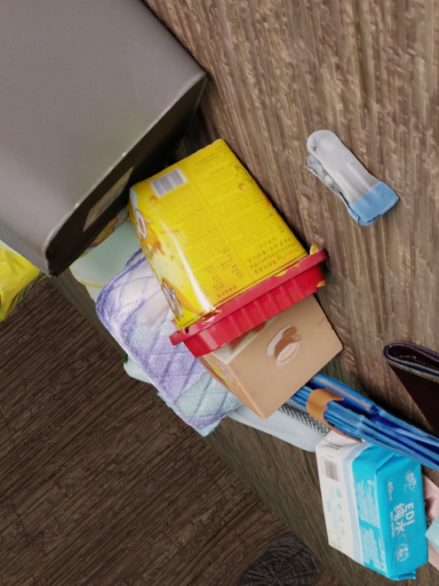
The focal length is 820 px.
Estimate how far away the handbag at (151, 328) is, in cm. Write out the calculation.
Edge pixels: (114, 276), (214, 427)
Real size across the view ≈ 17.2 cm
Size in pixels = √((214 - 114)² + (427 - 276)²) = 181 px
Distance = focal length × real size / size in pixels = 820 × 17.2 / 181 = 77.9 cm
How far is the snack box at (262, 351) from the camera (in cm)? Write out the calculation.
Edge pixels: (225, 388), (332, 327)
Real size across the view ≈ 10.4 cm
Size in pixels = √((332 - 225)² + (388 - 327)²) = 123 px
Distance = focal length × real size / size in pixels = 820 × 10.4 / 123 = 69.3 cm
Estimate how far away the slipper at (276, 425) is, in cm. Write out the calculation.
Edge pixels: (129, 357), (322, 438)
Real size across the view ≈ 23.4 cm
Size in pixels = √((322 - 129)² + (438 - 357)²) = 209 px
Distance = focal length × real size / size in pixels = 820 × 23.4 / 209 = 91.8 cm
